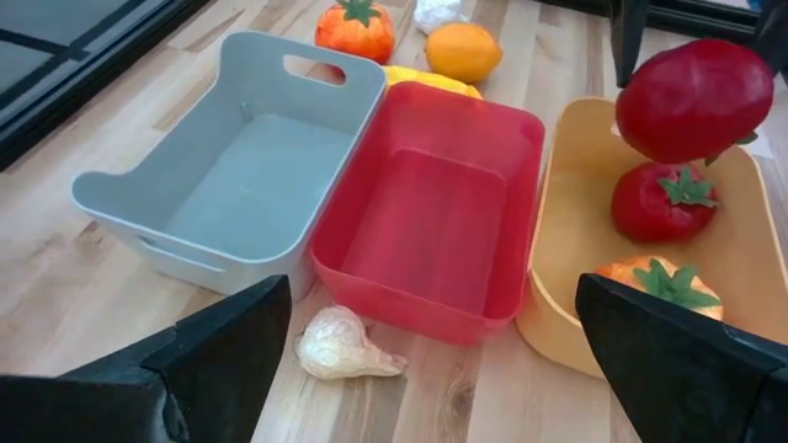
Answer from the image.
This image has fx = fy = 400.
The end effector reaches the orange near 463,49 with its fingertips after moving 5cm right, 9cm up and 34cm forward.
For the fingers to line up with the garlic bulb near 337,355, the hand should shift 4cm left.
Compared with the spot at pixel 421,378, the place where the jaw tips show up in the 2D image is higher.
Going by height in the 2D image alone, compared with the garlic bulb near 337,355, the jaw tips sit higher.
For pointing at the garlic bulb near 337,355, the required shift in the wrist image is down.
